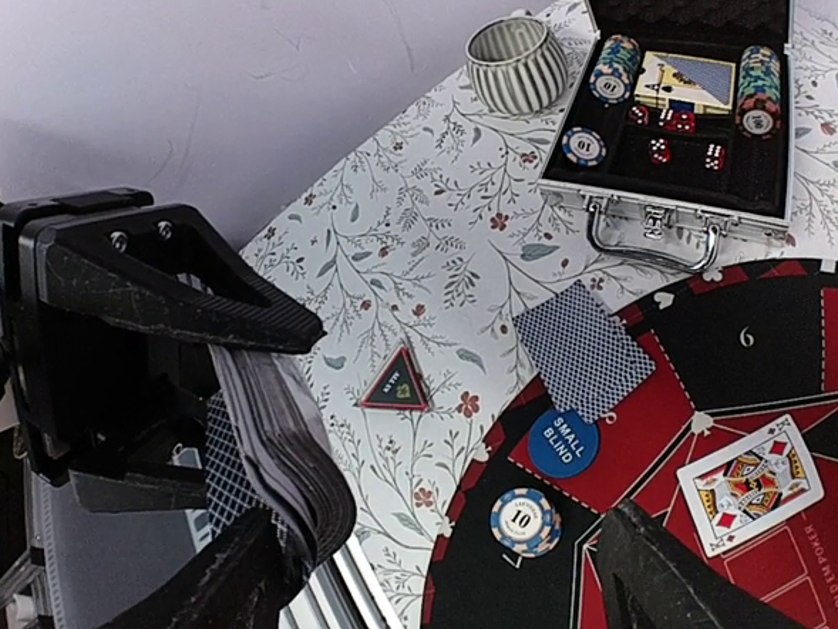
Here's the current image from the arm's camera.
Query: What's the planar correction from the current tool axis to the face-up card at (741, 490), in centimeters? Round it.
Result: The in-plane displacement from the gripper axis to the face-up card at (741, 490) amounts to 19 centimeters to the right and 13 centimeters down.
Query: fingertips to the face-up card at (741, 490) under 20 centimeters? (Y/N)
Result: N
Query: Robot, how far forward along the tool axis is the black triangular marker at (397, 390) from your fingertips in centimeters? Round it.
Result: About 25 centimeters along the axis.
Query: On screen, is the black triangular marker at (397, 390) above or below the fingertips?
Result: The black triangular marker at (397, 390) appears above the fingertips in the 2D image.
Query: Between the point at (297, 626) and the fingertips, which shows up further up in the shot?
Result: In the shot, the fingertips appear further up.
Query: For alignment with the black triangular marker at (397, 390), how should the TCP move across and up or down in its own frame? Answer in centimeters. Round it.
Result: Move the gripper 3 centimeters to the left and 15 centimeters down.
